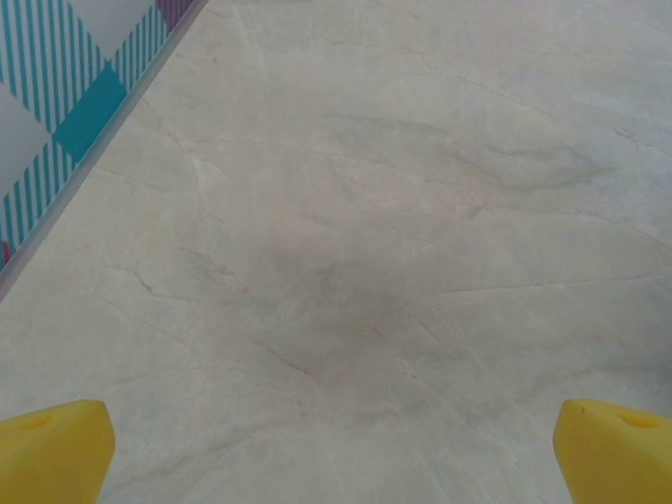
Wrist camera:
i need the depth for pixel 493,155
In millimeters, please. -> Roughly 269 millimeters from the viewpoint.
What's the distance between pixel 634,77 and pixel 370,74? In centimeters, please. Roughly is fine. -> I get 17 centimeters.
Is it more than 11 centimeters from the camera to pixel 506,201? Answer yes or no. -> yes
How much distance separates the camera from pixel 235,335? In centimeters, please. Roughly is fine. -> Its depth is about 23 centimeters.
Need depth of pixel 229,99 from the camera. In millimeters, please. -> Depth: 324 millimeters.
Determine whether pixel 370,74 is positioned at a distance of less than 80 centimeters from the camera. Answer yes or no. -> yes
